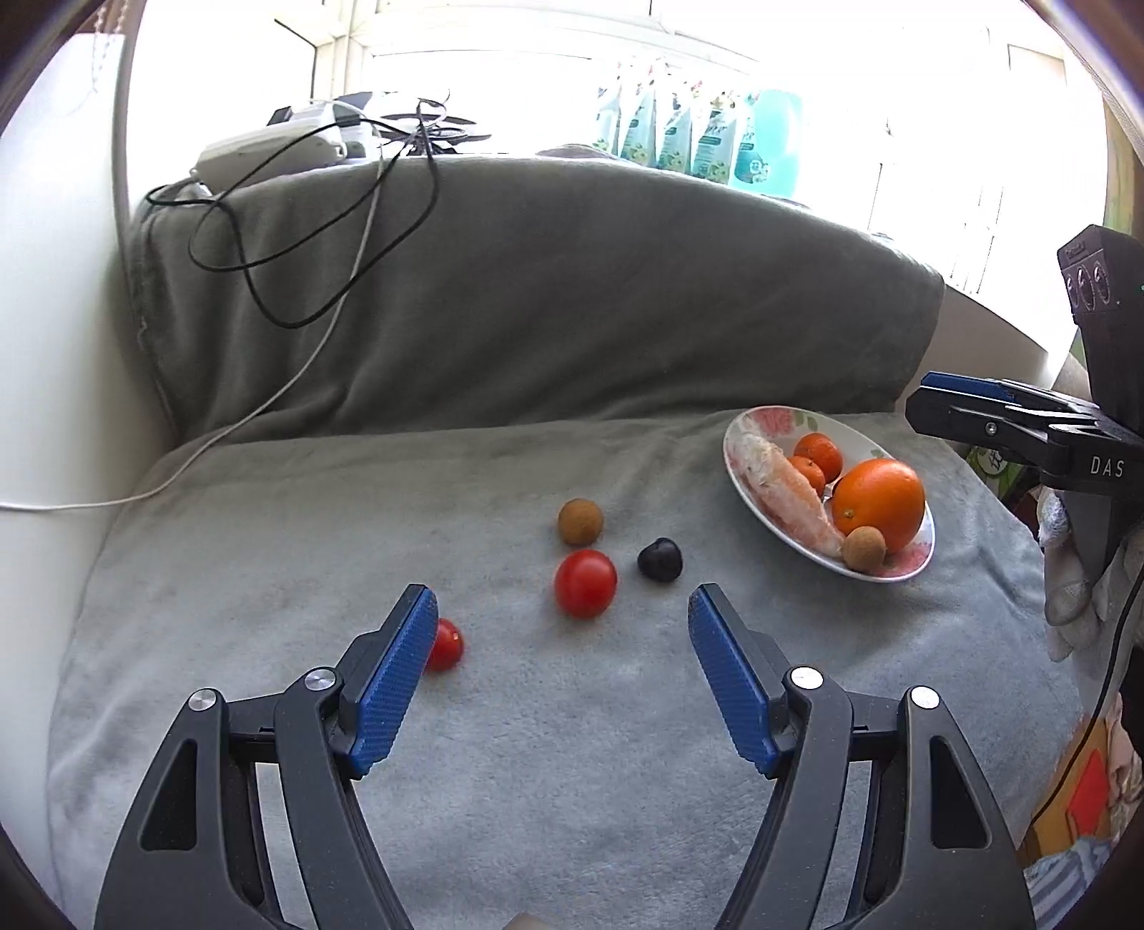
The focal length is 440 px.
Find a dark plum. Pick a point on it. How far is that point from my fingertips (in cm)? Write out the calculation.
Where the fingertips would meet: at (562, 590), depth ≈ 13.1 cm
Dark plum: at (660, 560), depth ≈ 22.6 cm
Ahead = object depth - fingertip depth = 22.6 - 13.1 = 9.5 cm
Right of the fingertips ≈ 5.1 cm
Down from the fingertips ≈ 1.0 cm
Distance = √(ahead² + right² + down²) = √(9.5² + 5.1² + 1.0²) = 10.8 cm
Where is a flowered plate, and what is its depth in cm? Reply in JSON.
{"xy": [909, 566], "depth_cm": 21.2}
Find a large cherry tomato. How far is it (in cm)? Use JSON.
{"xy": [585, 584], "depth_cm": 20.1}
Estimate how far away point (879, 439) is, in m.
0.374
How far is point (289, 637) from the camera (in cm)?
17.7
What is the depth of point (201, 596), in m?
0.179
